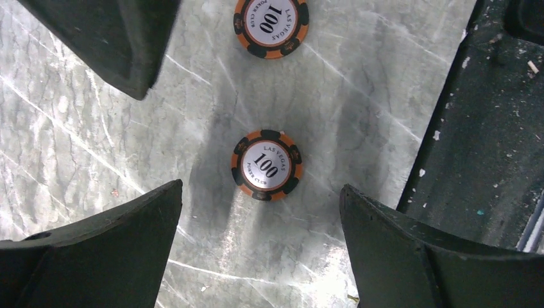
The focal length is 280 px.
Q1. Straight-line distance, gripper fingertips to the chip near [271, 20] in cm?
A1. Approximately 8.9 cm.

